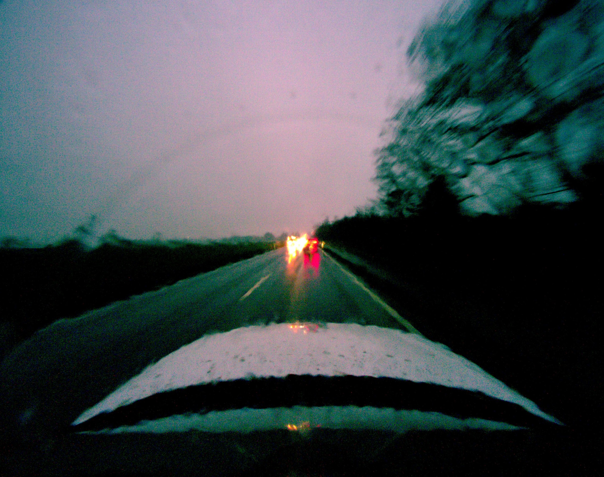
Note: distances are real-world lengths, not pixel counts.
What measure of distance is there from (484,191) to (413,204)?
3624 mm

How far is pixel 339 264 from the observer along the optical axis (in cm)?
1265

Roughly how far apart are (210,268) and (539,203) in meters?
18.3

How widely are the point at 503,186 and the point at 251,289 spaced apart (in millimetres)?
12360

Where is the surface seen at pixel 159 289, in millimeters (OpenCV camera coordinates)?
(-5053, 1786, 7775)

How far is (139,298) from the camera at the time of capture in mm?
6833

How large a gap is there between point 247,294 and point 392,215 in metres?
22.0

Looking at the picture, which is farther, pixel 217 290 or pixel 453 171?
pixel 453 171

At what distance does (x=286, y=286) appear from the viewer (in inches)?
279

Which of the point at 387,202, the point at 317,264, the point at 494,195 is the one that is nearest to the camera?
the point at 494,195

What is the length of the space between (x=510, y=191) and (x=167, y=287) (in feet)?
51.4

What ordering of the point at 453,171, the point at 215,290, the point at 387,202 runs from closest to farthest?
the point at 215,290 → the point at 453,171 → the point at 387,202

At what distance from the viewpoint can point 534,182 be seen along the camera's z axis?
10084 mm

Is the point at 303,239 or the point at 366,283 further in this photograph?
the point at 303,239

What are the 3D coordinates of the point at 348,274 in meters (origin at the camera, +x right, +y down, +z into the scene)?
(1.76, 1.53, 9.32)

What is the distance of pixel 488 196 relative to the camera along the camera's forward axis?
10.5m

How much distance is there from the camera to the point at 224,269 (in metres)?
13.3

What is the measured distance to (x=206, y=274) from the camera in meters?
11.4

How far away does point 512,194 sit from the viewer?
11262mm

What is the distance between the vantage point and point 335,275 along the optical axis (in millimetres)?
8949

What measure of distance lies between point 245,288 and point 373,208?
99.4 feet

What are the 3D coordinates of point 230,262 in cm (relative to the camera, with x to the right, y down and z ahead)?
(-599, 201, 1791)

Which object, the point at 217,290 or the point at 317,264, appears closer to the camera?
the point at 217,290
